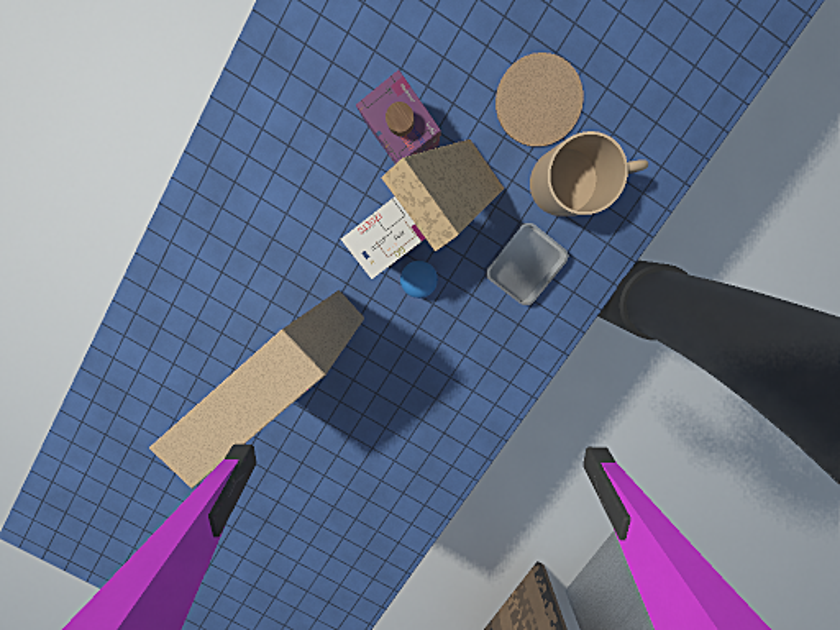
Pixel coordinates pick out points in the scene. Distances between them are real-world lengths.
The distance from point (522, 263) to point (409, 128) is 20.4 cm.
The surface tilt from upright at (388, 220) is 90°.
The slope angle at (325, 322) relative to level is 90°.
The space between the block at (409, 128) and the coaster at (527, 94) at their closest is 7.2 cm.
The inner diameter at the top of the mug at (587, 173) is 7.2 cm.
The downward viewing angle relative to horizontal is 79°.
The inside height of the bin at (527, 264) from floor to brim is 2.0 cm.
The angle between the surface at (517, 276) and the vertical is 90°.
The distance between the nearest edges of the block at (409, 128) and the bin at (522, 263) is 12.8 cm.
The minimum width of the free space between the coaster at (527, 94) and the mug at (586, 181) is 0.6 cm.
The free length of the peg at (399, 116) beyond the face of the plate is 1.9 cm.
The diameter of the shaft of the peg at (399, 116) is 2.6 cm.
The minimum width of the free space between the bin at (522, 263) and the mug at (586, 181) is 2.1 cm.
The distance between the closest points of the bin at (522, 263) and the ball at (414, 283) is 5.6 cm.
